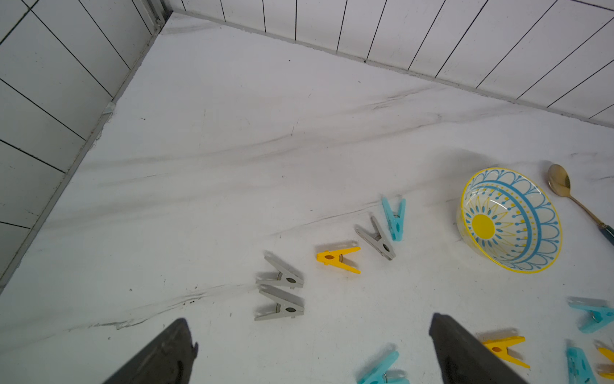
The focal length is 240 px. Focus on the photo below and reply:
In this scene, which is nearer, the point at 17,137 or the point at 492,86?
the point at 17,137

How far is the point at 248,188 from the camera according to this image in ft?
1.09

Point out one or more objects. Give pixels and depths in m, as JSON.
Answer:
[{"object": "bowl", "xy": [510, 220], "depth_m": 0.333}, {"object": "spoon", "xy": [559, 184], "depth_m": 0.369}, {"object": "teal clothespin", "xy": [383, 374], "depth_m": 0.271}]

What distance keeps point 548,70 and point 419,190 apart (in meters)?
0.29

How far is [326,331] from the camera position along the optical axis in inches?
11.18

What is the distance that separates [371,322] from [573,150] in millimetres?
432

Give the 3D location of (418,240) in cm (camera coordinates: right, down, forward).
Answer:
(14.9, 6.0, 32.9)

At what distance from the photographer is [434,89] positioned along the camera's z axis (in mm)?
419

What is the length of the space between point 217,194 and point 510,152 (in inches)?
17.75

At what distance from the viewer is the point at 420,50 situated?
413 mm

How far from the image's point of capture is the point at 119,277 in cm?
28.2

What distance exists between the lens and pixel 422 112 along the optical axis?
0.40 meters

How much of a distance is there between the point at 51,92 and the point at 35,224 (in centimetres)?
17.1

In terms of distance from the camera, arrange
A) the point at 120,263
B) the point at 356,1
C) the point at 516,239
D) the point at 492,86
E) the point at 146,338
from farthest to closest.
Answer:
the point at 492,86 > the point at 356,1 > the point at 516,239 > the point at 120,263 > the point at 146,338

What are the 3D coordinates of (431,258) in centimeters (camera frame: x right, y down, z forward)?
(16.2, 8.2, 32.3)

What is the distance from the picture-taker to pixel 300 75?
40.4cm

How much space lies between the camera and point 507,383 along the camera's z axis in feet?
0.20

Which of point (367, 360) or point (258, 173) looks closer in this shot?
point (367, 360)
